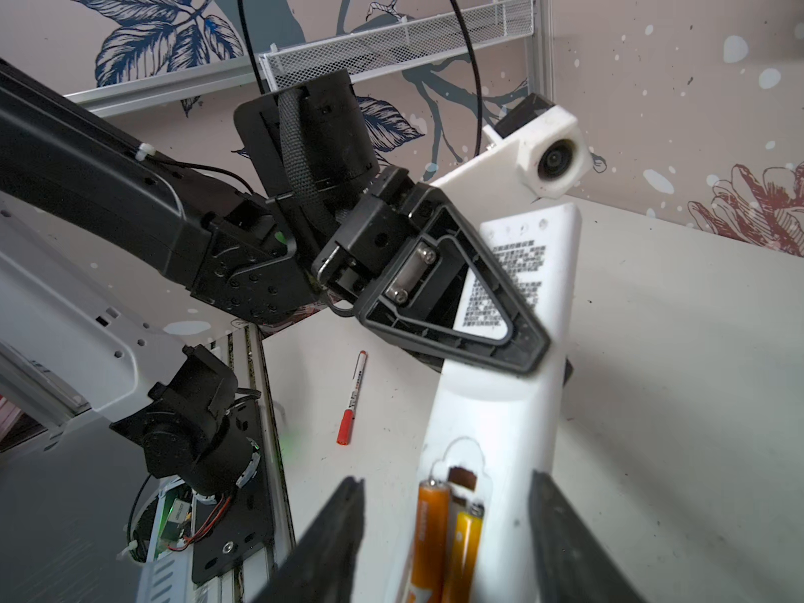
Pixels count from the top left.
Turning the photo 90 degrees so its right edge becomes the bottom, would the red-capped marker at (345, 432) be above or below the gripper?
Answer:
Above
Suppose you skip the red-capped marker at (345, 432) except when it is farther from the camera than the small orange cylindrical battery at (432, 491). Do you skip the red-capped marker at (345, 432)?
Answer:
No
Switching sharp focus from the small orange cylindrical battery at (432, 491) to the red-capped marker at (345, 432), should the focus distance move farther or nearer?
Answer:
Farther
